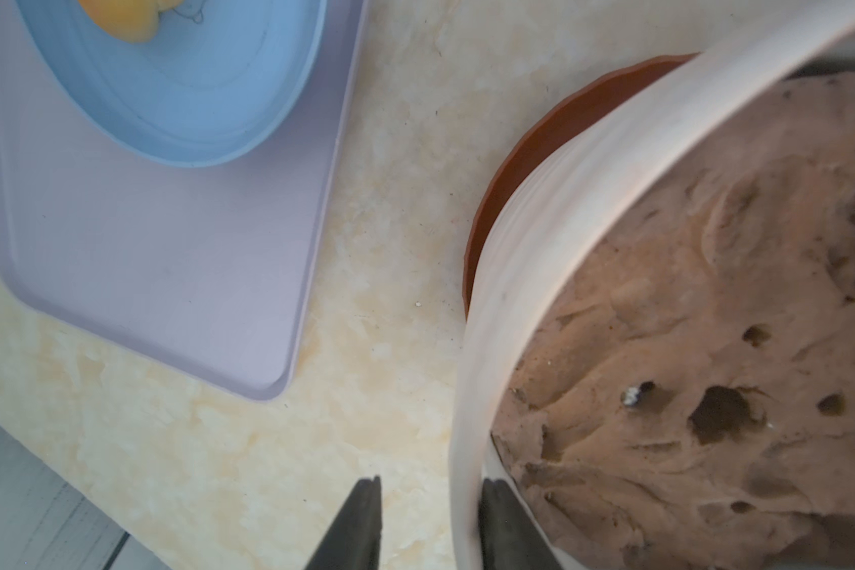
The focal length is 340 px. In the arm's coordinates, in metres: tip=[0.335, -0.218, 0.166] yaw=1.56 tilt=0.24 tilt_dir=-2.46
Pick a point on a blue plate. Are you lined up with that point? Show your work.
Blue plate: pixel (191, 95)
Where the gripper would land: (450, 305)
Offset right in the picture ≈ -0.163 m
Offset up in the picture ≈ 0.125 m
Picture right, in the arm's axes = (cos(yaw), sin(yaw)) = (cos(1.56), sin(1.56)) = (0.011, 1.000)
Picture up, in the arm's axes = (-sin(yaw), cos(yaw)) = (-1.000, 0.011)
Move = offset right * picture right + offset up * picture up = -0.163 * (0.011, 1.000) + 0.125 * (-1.000, 0.011) = (-0.127, -0.162) m
Goal = tip + move = (0.335, -0.218) + (-0.127, -0.162) = (0.208, -0.380) m
Distance to move = sqrt((-0.127)^2 + (-0.162)^2) = 0.206 m
Lined up (within 0.02 m)? 0.206 >= 0.02, so no
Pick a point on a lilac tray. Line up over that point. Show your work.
Lilac tray: pixel (157, 255)
Where the gripper would land: (450, 305)
Offset right in the picture ≈ -0.221 m
Offset up in the picture ≈ 0.028 m
Picture right, in the arm's axes = (cos(yaw), sin(yaw)) = (cos(1.56), sin(1.56)) = (0.011, 1.000)
Picture up, in the arm's axes = (-sin(yaw), cos(yaw)) = (-1.000, 0.011)
Move = offset right * picture right + offset up * picture up = -0.221 * (0.011, 1.000) + 0.028 * (-1.000, 0.011) = (-0.030, -0.221) m
Goal = tip + move = (0.335, -0.218) + (-0.030, -0.221) = (0.305, -0.439) m
Distance to move = sqrt((-0.030)^2 + (-0.221)^2) = 0.223 m
Lined up already (within 0.02 m)? 0.223 >= 0.02, so no
